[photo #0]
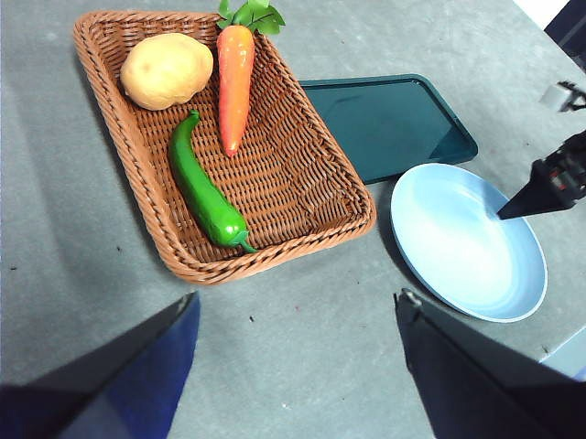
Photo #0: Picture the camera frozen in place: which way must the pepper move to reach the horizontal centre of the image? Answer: right
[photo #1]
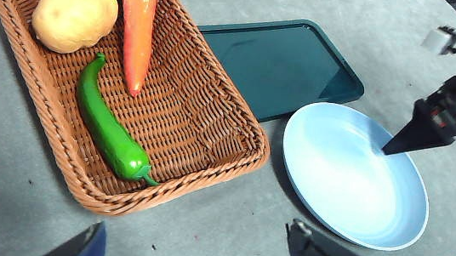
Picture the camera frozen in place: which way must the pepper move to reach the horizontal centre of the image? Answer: right
